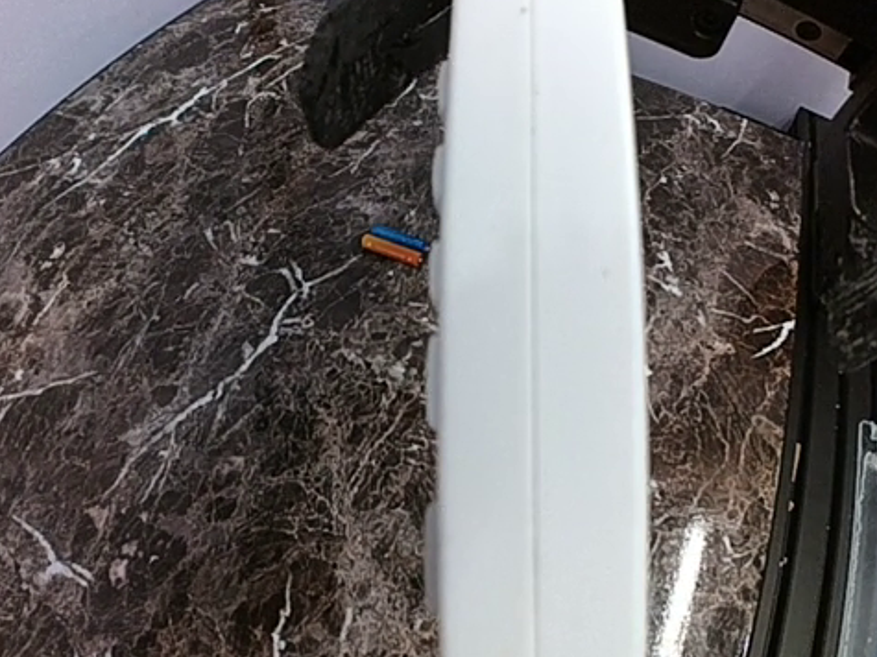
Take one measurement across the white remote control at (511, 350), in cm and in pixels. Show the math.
Actual size ≈ 1.9 cm
Edges: (431, 350), (643, 350)
Size in the image = 643 − 431 = 212 px
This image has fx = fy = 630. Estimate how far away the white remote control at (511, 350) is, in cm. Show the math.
Depth = focal length × actual size ÷ size in the image = 630 × 1.9 ÷ 212 = 5.6 cm
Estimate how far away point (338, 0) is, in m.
0.071
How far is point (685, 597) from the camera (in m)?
0.317
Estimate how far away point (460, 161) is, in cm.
5.9
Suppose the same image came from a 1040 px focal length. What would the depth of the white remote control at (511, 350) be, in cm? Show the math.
Depth = focal length × actual size ÷ size in the image = 1040 × 1.9 ÷ 212 = 9.3 cm
